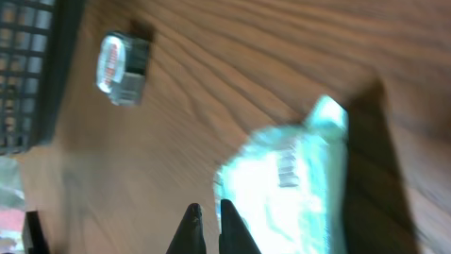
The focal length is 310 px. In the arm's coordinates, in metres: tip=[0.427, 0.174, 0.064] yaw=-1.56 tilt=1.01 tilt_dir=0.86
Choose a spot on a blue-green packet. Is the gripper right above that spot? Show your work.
Blue-green packet: pixel (282, 178)
Where the gripper would land: (291, 213)
Gap right in the picture ≈ -0.003 m
Gap up in the picture ≈ 0.014 m
Picture right, in the arm's axes = (cos(yaw), sin(yaw)) = (cos(-1.56), sin(-1.56)) = (0.011, -1.000)
Picture up, in the arm's axes = (-sin(yaw), cos(yaw)) = (1.000, 0.011)
Move = gap right × picture right + gap up × picture up = -0.003 × (0.011, -1.000) + 0.014 × (1.000, 0.011) = (0.014, 0.003) m
New position = tip + move = (0.427, 0.174) + (0.014, 0.003) = (0.441, 0.177) m
Length of the move = √(0.014² + 0.003²) = 0.014 m
Lined up (within 0.02 m)? 0.014 < 0.02, so yes
